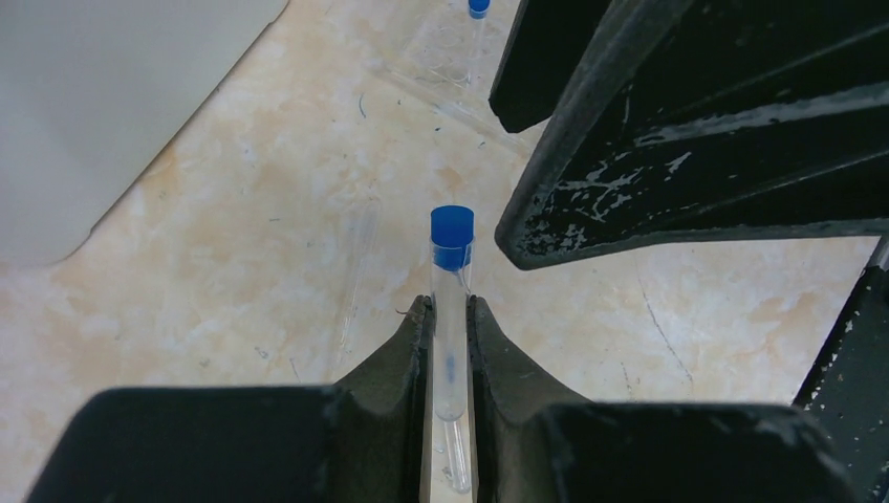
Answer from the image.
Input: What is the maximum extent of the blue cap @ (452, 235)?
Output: 1.9cm
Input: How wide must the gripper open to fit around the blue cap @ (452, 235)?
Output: 1.2cm
